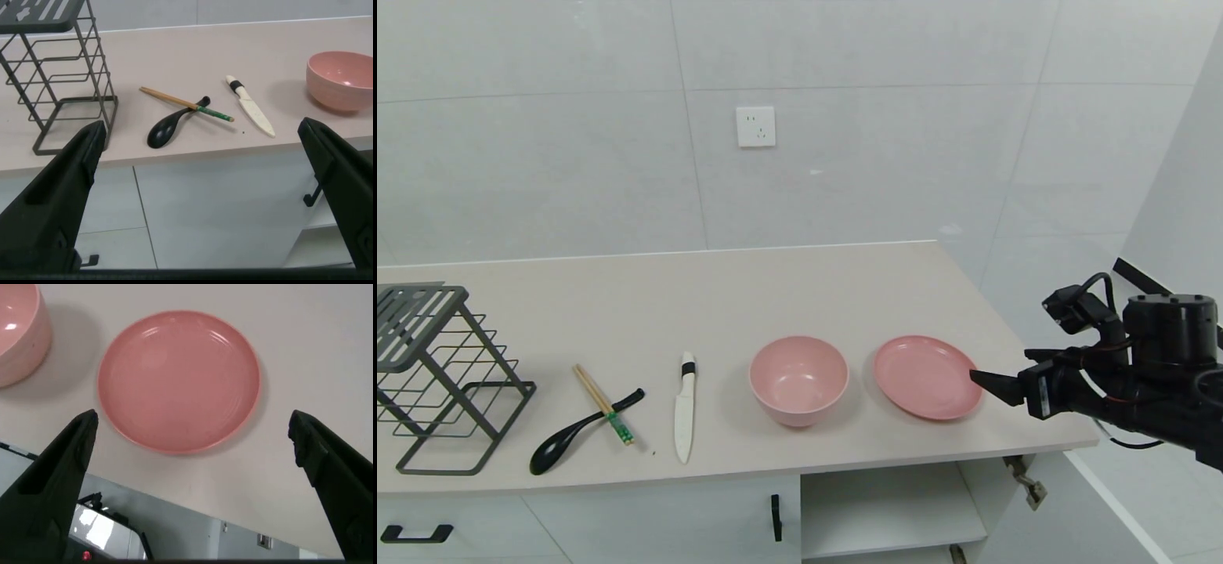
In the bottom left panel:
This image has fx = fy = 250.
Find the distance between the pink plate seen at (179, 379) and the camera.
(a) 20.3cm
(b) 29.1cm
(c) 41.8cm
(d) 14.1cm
b
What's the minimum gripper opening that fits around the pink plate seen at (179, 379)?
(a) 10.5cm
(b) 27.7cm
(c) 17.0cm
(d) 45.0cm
c
